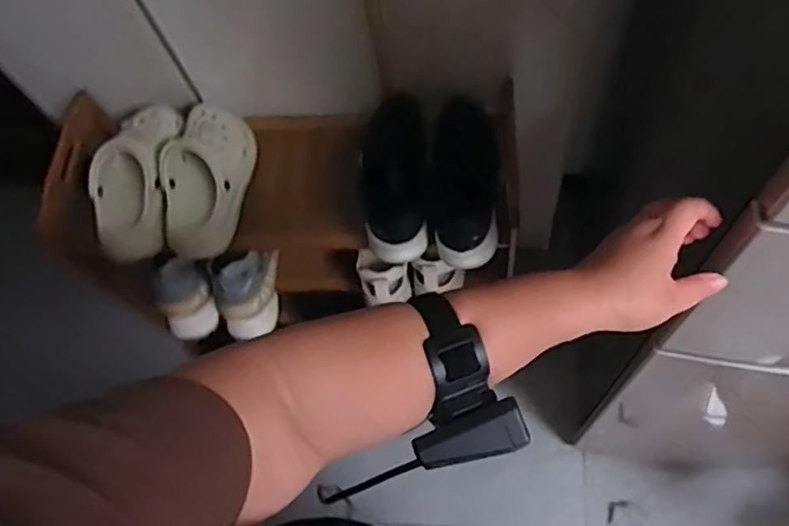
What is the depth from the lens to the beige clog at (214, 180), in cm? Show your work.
Opposite edges: (222, 109), (178, 255)
True size parallel to the image plane ~ 21.5 cm
Size in pixels = sqrt((222 - 178)**2 + (255 - 109)**2) = 152 px
Focal length ~ 630 px
Distance = focal length * true size / size in pixels = 630 * 21.5 / 152 = 89.1 cm
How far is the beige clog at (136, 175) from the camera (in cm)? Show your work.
Opposite edges: (144, 107), (120, 262)
True size parallel to the image plane ~ 21.4 cm
Size in pixels = sqrt((144 - 120)**2 + (262 - 107)**2) = 157 px
Distance = focal length * true size / size in pixels = 630 * 21.4 / 157 = 85.9 cm
